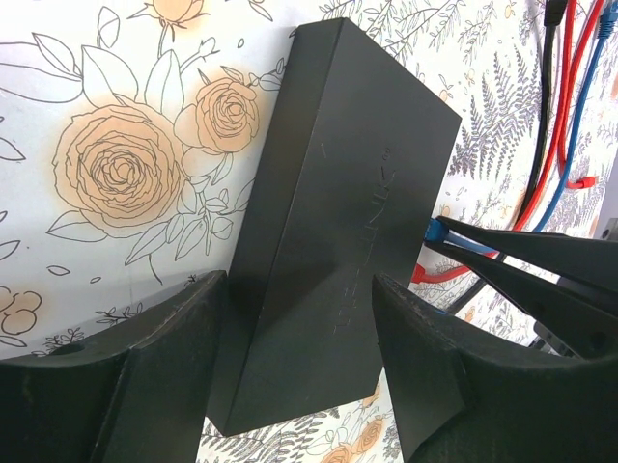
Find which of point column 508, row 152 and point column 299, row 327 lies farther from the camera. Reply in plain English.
Of point column 508, row 152 and point column 299, row 327, the one sitting further away is point column 508, row 152.
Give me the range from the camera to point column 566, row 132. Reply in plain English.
In camera coordinates, point column 566, row 132 has a depth of 39.0 cm.
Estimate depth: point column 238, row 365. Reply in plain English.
The depth of point column 238, row 365 is 13.9 cm.
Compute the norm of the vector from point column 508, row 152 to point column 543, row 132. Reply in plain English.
From point column 508, row 152 to point column 543, row 132 it is 6.7 cm.
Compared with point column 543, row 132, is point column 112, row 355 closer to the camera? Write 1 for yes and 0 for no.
1
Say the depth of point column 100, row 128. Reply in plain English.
The camera sees point column 100, row 128 at a depth of 11.0 cm.
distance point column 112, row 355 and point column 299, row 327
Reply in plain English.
Point column 112, row 355 and point column 299, row 327 sit about 9.3 cm from each other.
